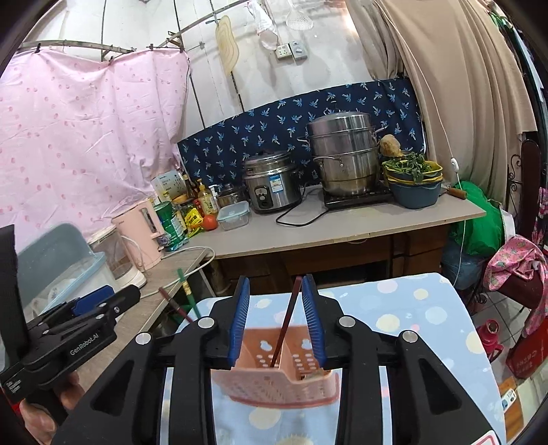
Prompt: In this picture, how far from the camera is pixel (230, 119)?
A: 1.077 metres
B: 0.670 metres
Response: A

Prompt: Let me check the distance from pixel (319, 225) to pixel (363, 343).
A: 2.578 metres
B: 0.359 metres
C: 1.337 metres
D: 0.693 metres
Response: D

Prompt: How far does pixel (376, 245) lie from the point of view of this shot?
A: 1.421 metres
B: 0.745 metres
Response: B

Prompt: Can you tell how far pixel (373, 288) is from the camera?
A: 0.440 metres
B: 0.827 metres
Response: A

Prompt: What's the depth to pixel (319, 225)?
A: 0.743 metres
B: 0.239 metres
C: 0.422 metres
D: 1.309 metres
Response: A

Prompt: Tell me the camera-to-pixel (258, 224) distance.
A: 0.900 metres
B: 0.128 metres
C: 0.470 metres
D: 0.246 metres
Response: A

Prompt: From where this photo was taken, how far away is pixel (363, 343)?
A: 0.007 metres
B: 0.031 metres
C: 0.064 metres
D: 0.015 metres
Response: C

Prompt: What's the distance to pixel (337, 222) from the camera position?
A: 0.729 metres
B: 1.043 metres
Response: A

